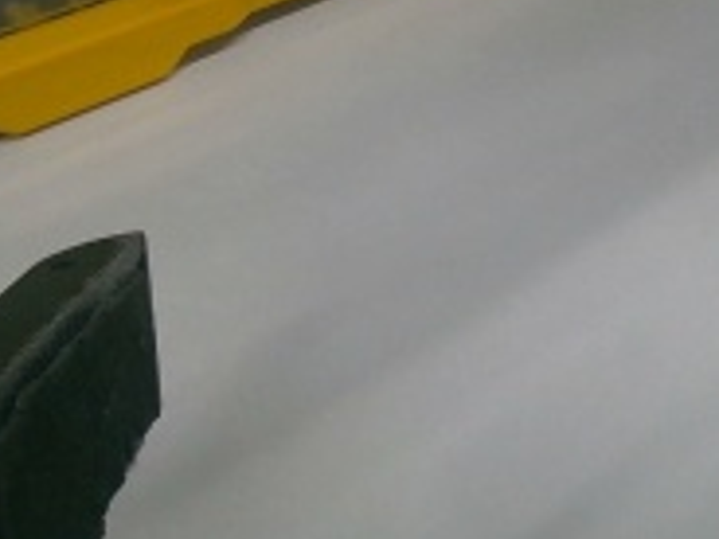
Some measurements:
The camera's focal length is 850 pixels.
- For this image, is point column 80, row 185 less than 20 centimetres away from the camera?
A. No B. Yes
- A
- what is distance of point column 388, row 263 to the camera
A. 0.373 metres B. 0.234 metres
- B
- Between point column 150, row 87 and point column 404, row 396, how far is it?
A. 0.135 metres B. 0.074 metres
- A
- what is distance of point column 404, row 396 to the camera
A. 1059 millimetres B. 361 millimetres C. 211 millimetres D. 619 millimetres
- C
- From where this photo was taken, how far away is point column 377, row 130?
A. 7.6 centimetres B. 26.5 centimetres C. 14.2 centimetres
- B
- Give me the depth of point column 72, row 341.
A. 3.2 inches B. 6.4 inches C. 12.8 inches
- A
